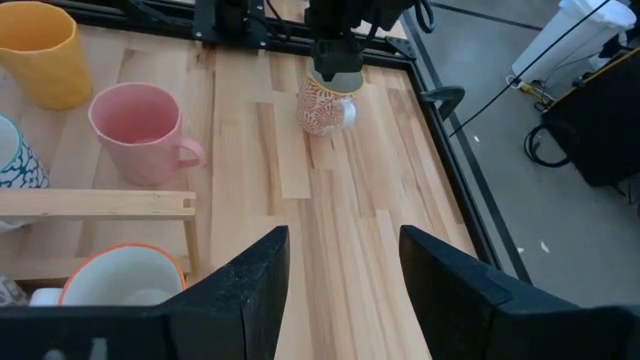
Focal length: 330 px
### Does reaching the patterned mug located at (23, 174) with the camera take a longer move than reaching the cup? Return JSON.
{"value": "no"}

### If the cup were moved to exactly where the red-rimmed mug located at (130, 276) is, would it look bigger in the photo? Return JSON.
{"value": "yes"}

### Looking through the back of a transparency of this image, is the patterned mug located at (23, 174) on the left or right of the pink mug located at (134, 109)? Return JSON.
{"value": "right"}

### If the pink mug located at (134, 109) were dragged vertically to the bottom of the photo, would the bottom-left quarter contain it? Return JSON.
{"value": "yes"}

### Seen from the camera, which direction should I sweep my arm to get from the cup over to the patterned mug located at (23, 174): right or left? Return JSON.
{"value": "left"}

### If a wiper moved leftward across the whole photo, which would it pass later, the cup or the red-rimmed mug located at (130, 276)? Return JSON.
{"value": "the red-rimmed mug"}

